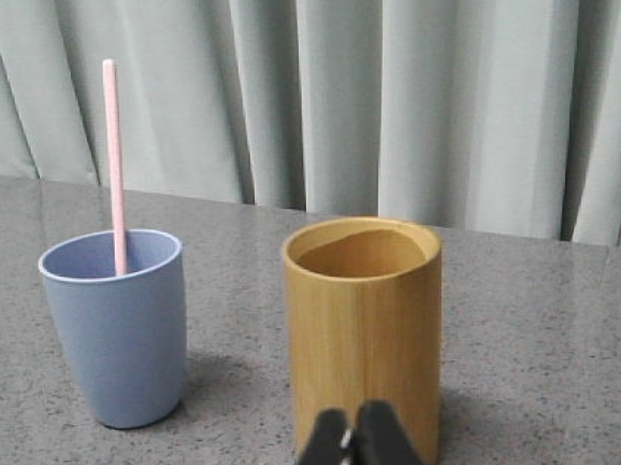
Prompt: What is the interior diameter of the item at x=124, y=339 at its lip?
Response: 7 cm

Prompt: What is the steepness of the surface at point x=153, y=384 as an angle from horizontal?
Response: 81 degrees

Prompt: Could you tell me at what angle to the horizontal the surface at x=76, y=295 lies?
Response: 83 degrees

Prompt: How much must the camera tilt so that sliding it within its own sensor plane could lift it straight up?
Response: 21 degrees

